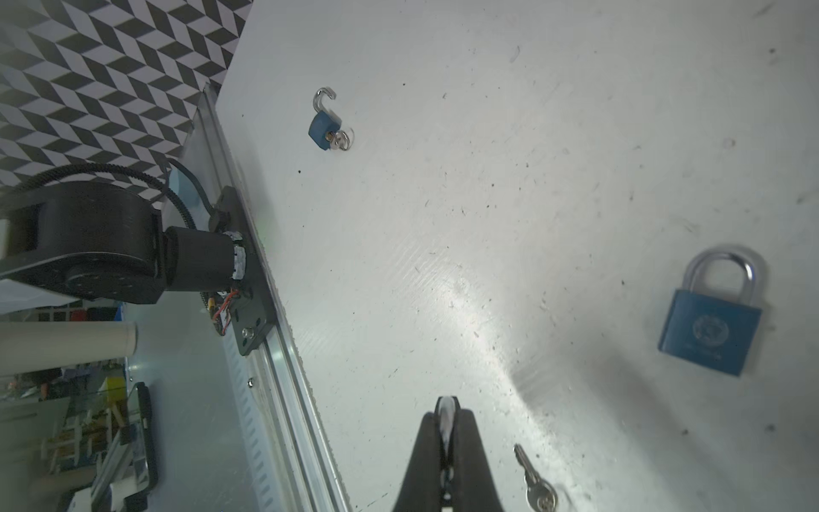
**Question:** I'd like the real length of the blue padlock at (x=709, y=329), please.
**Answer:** About 0.043 meters.

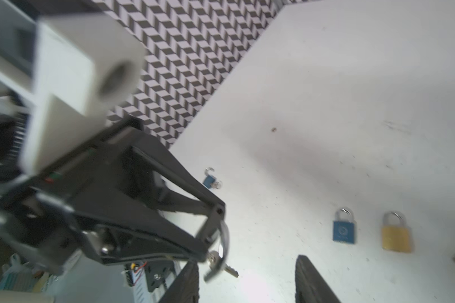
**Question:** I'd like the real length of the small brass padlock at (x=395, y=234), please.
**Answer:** About 0.043 meters.

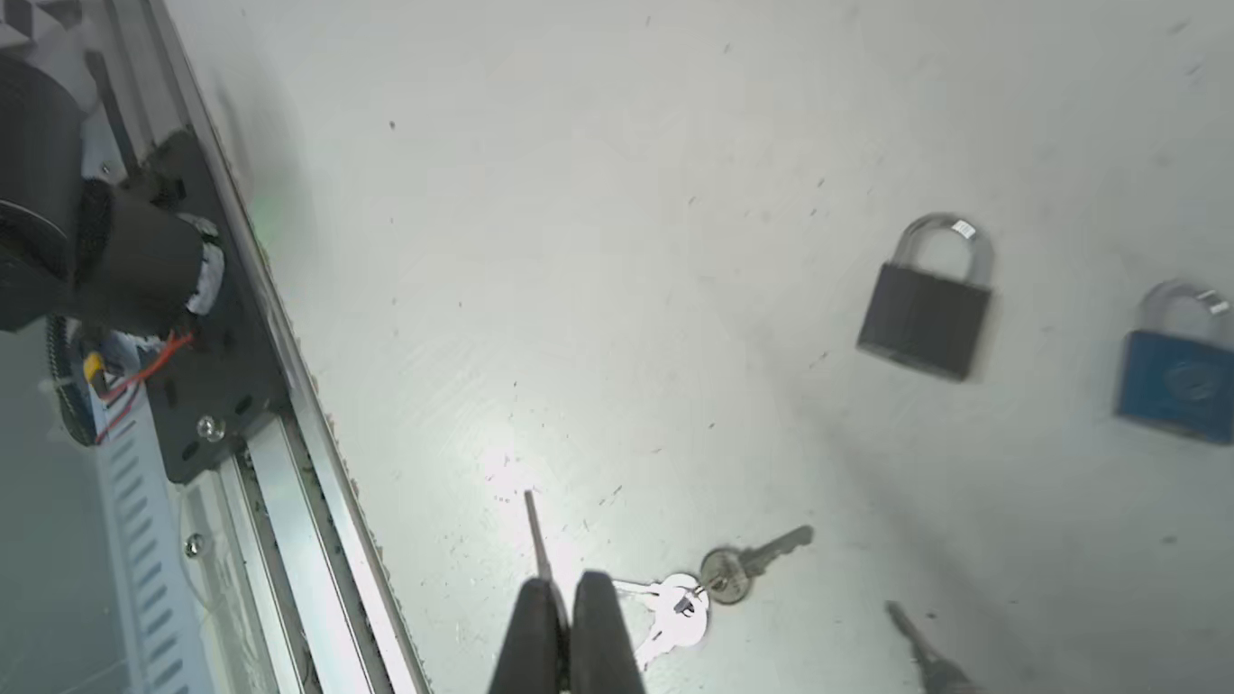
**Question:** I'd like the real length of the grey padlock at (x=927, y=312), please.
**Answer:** About 0.056 meters.

